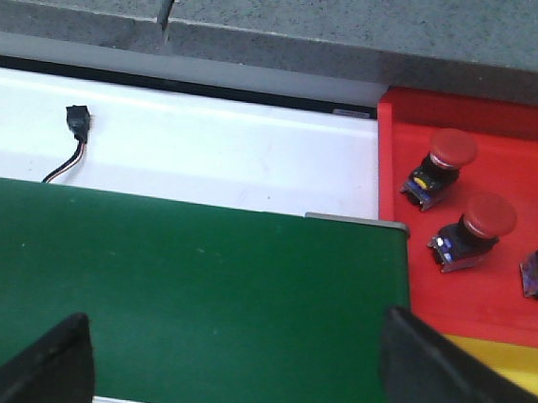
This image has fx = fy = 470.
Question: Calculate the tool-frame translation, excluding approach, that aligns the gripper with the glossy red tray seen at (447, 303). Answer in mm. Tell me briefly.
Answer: You'd move 172mm to the right and 133mm down.

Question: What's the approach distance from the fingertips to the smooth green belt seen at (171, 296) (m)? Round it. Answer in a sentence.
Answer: The smooth green belt seen at (171, 296) lies ahead of the gripper tips, along the gripper axis, by 0.18m.

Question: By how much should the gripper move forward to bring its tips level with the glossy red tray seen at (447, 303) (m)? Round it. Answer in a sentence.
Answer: The approach-axis offset between the TCP and the glossy red tray seen at (447, 303) is 0.25m.

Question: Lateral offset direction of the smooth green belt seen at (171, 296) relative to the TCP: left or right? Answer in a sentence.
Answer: To center on the smooth green belt seen at (171, 296), the arm must translate left.

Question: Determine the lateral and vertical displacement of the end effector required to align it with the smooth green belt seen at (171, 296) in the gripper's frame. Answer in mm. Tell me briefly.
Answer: Go 47mm to the left and 92mm down.

